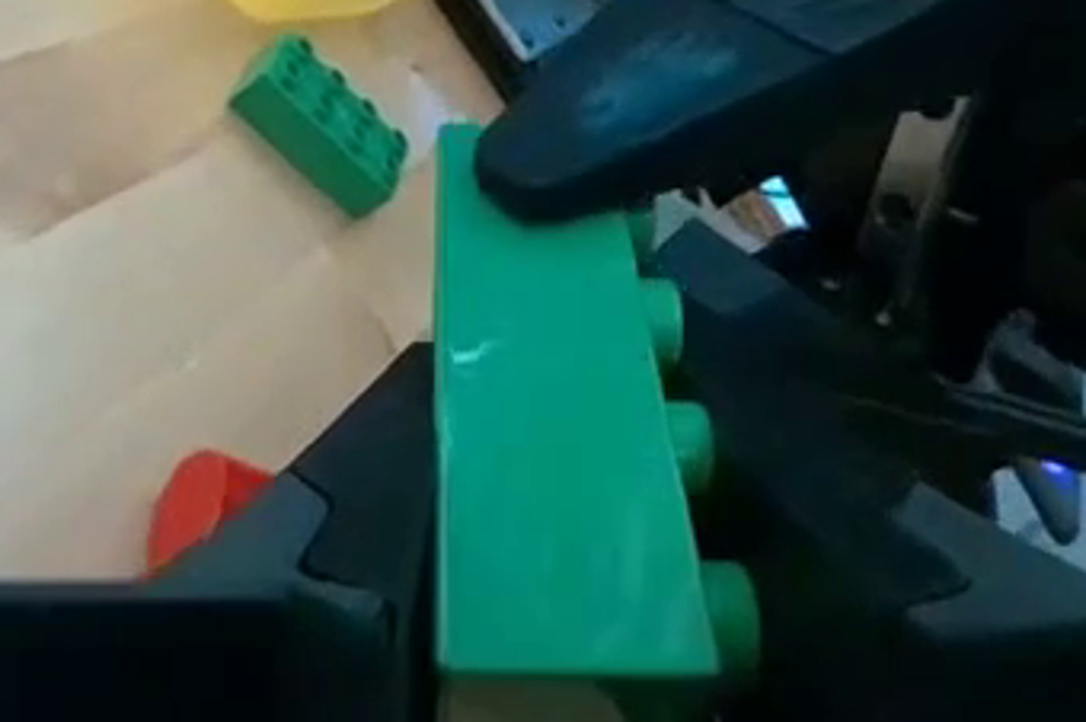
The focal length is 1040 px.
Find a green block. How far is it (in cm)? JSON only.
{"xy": [566, 551], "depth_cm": 7.5}
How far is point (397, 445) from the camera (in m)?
0.079
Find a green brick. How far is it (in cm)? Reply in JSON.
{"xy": [295, 100], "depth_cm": 34.8}
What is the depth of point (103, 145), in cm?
30.0
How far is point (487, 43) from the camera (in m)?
0.510
